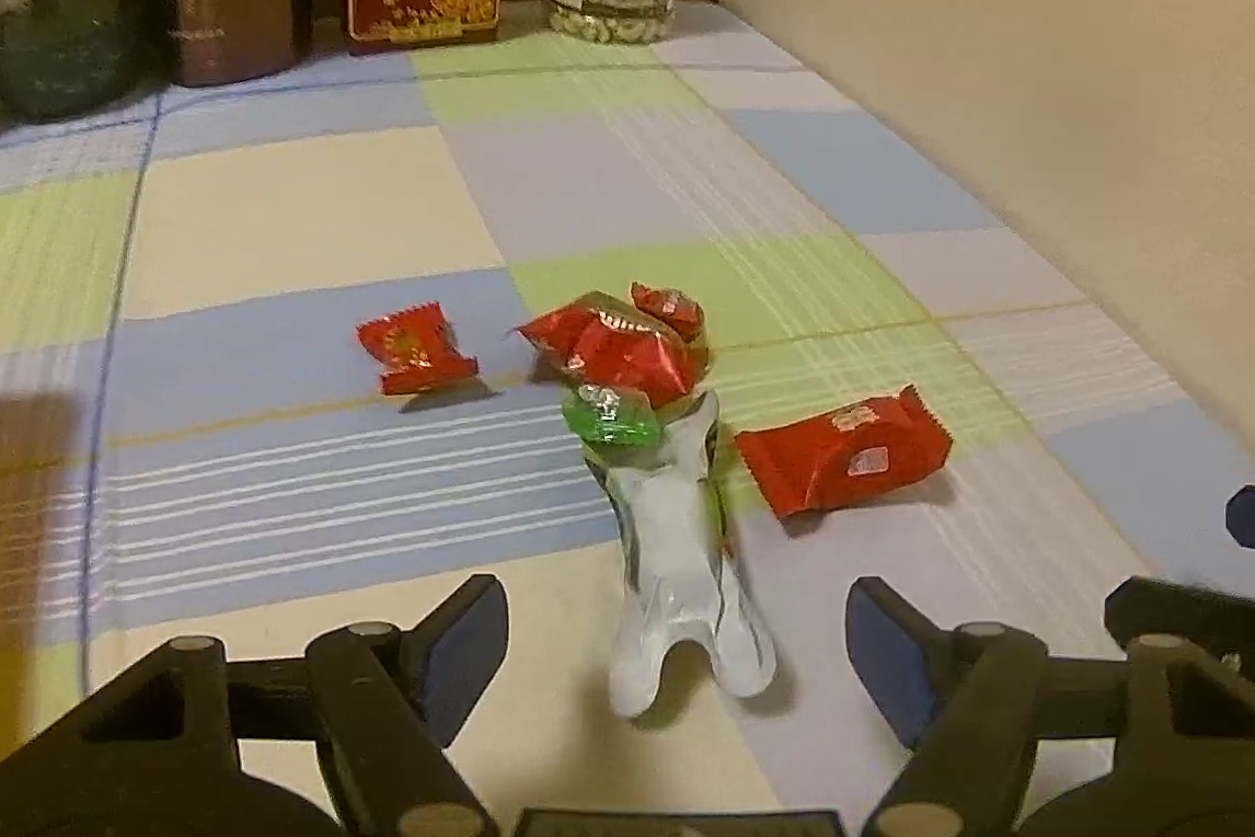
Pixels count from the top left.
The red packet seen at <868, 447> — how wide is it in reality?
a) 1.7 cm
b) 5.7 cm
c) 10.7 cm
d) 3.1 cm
d) 3.1 cm
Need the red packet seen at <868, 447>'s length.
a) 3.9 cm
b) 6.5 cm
b) 6.5 cm
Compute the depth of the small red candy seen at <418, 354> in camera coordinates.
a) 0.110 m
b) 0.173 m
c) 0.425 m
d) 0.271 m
d) 0.271 m
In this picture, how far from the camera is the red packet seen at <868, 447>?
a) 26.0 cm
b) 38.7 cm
a) 26.0 cm
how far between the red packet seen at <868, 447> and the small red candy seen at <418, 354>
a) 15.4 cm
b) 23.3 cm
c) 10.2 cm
a) 15.4 cm
